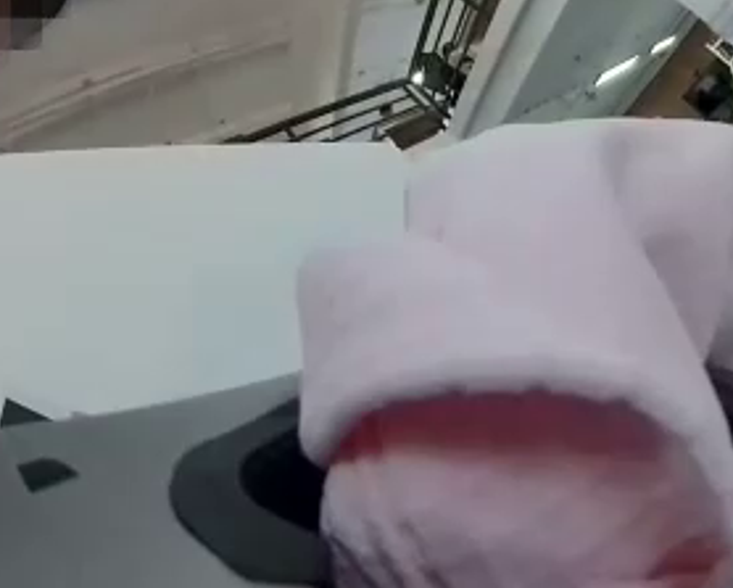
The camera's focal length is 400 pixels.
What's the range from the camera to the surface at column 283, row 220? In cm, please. 134.9
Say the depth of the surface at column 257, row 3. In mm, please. 4622
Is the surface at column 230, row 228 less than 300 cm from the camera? Yes.
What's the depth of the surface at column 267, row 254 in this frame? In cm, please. 125.6
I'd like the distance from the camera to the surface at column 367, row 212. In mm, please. 1446
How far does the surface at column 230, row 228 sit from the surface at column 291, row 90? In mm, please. 5958
